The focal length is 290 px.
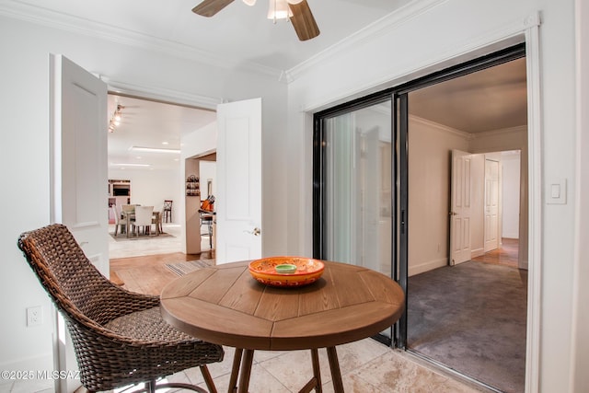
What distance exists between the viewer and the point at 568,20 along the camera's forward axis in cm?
139

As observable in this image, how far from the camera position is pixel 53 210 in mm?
1706

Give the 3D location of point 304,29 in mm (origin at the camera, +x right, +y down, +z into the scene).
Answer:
(52, -892, 1554)

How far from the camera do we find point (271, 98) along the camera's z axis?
3.16m

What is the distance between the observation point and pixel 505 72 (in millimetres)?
3053

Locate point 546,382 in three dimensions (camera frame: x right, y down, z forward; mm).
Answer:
(1271, 938, 1464)

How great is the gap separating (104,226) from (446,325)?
3.14 metres

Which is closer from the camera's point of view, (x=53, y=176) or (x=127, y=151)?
(x=53, y=176)

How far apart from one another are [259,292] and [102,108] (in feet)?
6.50

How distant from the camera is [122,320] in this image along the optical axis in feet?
4.64

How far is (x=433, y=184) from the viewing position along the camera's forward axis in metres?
4.88

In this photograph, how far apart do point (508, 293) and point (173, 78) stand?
4639 millimetres

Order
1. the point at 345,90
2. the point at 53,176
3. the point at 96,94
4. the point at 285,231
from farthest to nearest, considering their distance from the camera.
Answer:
the point at 285,231 > the point at 345,90 > the point at 96,94 > the point at 53,176

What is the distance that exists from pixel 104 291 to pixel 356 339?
1.27m

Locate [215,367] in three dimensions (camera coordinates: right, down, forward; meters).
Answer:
(-0.57, 1.24, 2.09)

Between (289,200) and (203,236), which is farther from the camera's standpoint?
(203,236)

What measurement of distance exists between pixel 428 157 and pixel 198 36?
12.9ft

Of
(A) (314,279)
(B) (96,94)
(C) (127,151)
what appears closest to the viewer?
(A) (314,279)

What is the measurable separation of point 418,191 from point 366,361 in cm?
314

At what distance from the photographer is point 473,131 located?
5.55 metres

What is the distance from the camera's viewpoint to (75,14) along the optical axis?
2.09 meters

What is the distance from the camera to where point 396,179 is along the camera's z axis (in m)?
2.34

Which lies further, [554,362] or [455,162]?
[455,162]
